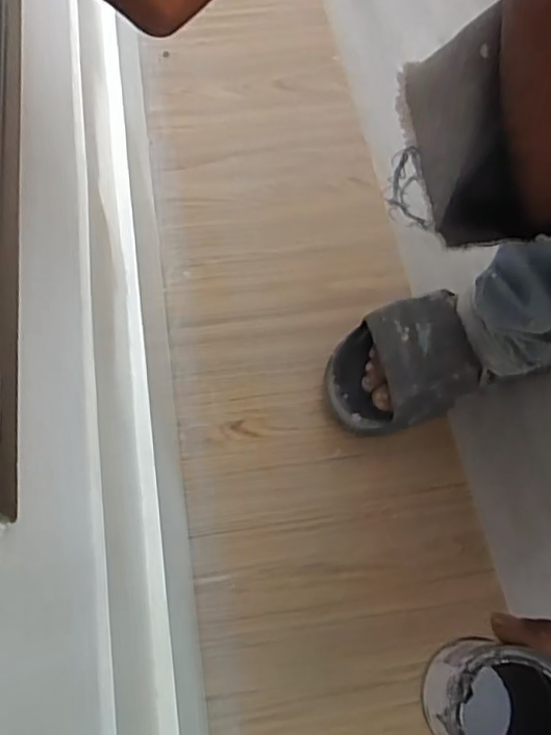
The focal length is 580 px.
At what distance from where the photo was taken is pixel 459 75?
36.4cm

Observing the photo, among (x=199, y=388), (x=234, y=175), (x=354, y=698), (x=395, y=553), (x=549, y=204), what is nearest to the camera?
(x=549, y=204)

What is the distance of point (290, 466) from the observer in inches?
23.03

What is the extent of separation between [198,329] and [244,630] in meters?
0.314

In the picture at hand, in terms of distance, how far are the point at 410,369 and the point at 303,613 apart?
248mm

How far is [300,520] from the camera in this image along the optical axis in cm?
56.4

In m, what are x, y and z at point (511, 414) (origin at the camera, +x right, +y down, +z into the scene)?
(0.242, 0.049, 0.599)

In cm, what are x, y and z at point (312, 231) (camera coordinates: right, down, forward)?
(4.6, -16.5, 71.5)

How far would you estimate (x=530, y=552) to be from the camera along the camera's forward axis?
1.791 ft

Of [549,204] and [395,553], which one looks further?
[395,553]

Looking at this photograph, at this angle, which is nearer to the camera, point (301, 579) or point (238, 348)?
point (301, 579)

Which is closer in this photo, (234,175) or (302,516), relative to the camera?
(302,516)

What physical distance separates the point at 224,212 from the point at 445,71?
40.5 centimetres

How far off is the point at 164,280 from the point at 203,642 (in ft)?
1.271

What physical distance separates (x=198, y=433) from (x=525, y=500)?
33.1 cm

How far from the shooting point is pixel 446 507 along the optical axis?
1.842 feet

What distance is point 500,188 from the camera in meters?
0.484

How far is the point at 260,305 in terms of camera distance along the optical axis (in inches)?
26.34

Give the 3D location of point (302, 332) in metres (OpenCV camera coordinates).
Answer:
(0.030, -0.039, 0.654)

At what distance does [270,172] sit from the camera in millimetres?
761

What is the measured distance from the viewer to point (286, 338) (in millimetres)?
650

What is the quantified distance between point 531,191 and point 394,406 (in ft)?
0.800

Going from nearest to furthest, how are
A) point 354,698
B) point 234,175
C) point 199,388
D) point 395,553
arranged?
point 354,698 < point 395,553 < point 199,388 < point 234,175
